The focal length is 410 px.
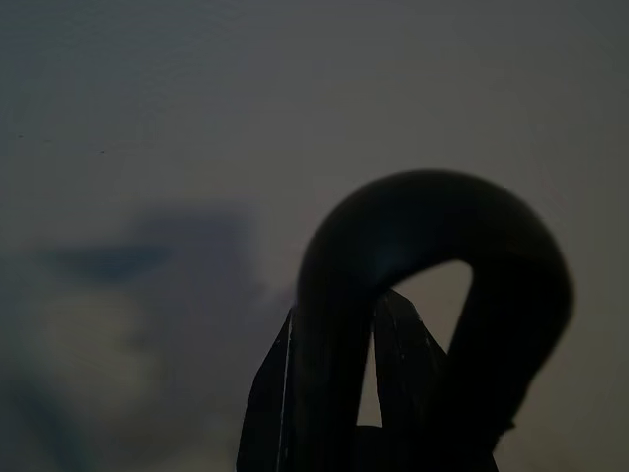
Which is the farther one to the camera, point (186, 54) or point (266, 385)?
point (186, 54)

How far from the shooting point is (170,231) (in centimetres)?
21.8

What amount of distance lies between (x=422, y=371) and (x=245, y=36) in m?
0.173

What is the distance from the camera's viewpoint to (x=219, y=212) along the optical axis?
21.3 cm

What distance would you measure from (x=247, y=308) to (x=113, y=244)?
0.271 feet

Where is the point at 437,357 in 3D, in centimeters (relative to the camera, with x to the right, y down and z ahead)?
(2.5, 2.5, 8.3)

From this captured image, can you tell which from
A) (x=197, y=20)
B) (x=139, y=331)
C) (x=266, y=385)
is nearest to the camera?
(x=266, y=385)

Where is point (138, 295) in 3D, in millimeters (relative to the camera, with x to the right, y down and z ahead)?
(-105, 36, 242)

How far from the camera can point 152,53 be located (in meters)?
0.191

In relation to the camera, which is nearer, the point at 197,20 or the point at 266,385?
the point at 266,385

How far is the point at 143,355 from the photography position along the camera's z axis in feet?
0.913

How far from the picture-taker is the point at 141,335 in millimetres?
265

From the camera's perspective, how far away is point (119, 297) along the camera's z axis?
245mm

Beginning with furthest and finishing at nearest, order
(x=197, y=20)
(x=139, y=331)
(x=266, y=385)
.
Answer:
(x=139, y=331), (x=197, y=20), (x=266, y=385)

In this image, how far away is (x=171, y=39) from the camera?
190mm

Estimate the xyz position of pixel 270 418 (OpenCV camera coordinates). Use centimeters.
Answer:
(-0.8, 3.3, 7.3)

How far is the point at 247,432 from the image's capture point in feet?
0.232

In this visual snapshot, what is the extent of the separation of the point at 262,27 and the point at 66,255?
16.6 centimetres

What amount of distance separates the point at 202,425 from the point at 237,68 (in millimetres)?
273

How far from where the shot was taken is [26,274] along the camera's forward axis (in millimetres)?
243

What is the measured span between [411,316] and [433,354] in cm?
1.3

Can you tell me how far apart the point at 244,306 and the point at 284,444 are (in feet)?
0.563
